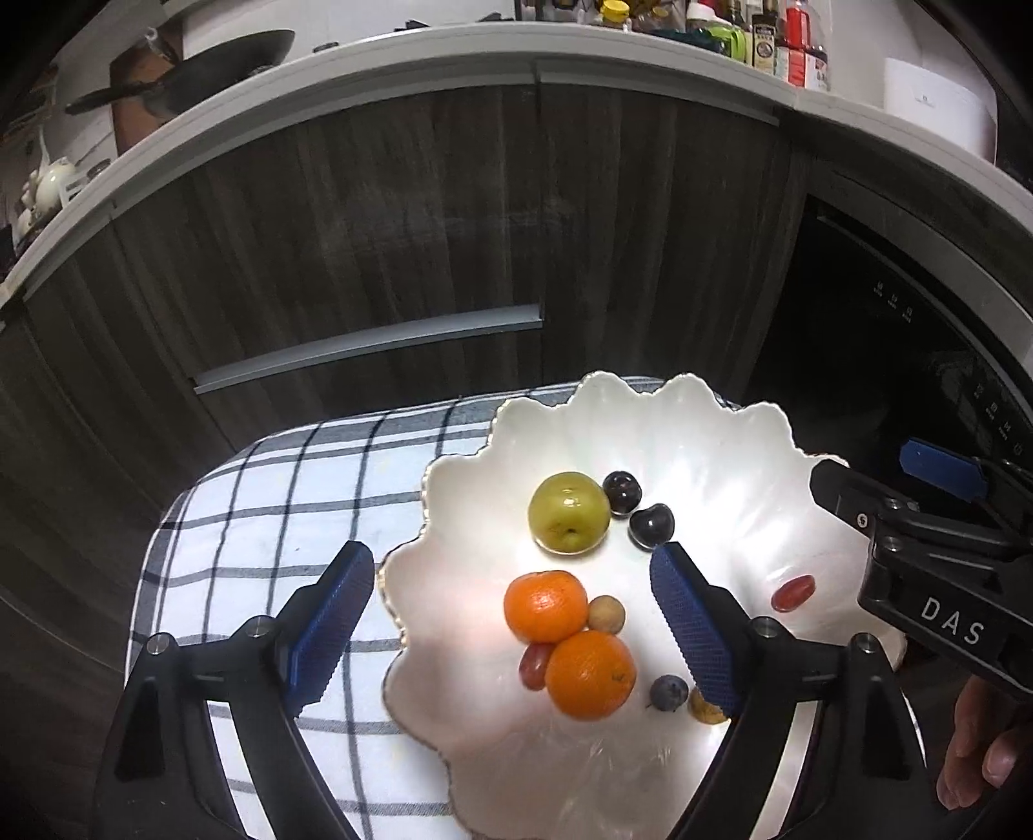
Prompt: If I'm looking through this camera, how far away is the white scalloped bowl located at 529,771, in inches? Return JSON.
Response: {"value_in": 5.6}

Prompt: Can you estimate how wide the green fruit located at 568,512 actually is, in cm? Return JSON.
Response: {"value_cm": 4.6}

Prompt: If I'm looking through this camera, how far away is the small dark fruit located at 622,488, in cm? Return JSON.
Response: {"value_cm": 23.9}

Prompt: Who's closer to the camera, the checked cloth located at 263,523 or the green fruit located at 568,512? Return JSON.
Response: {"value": "green fruit"}

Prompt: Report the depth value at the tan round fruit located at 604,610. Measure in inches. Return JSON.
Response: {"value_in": 7.6}

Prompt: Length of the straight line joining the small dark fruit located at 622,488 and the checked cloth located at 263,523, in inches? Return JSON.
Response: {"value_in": 10.5}

